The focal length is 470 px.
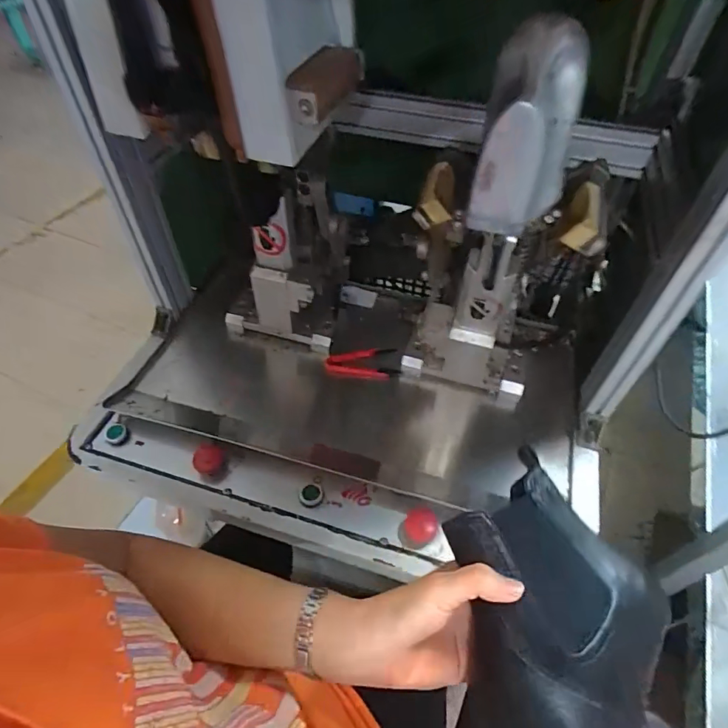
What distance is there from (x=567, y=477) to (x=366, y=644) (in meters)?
0.422

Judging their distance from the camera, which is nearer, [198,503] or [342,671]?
[342,671]

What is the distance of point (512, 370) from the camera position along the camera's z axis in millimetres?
708

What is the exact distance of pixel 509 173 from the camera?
276 mm

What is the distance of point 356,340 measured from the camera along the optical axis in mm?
769

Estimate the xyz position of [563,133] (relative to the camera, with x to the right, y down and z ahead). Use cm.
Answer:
(14.1, -16.3, 32.9)

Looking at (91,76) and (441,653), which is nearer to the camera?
(441,653)

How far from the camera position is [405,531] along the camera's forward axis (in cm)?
57.3

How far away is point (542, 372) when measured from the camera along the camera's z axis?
752mm

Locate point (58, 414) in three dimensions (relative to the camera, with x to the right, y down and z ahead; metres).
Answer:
(-1.197, 0.198, 1.829)

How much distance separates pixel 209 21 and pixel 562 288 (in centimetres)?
78.3

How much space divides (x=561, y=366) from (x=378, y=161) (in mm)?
472

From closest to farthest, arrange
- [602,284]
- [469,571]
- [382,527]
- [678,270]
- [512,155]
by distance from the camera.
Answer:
[512,155] < [469,571] < [678,270] < [382,527] < [602,284]

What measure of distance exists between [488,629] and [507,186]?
0.281 m

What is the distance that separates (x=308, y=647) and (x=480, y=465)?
488 mm

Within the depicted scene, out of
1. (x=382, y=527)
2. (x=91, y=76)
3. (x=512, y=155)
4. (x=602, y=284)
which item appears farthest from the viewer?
(x=602, y=284)

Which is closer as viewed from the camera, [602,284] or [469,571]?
[469,571]

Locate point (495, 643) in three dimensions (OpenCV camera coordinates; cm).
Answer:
(8.4, 17.9, 29.9)

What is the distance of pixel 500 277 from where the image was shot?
1.648 ft

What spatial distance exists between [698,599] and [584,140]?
0.635m

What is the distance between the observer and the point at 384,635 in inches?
12.01

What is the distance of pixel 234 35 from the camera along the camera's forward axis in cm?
43.5

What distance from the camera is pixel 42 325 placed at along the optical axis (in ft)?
7.102
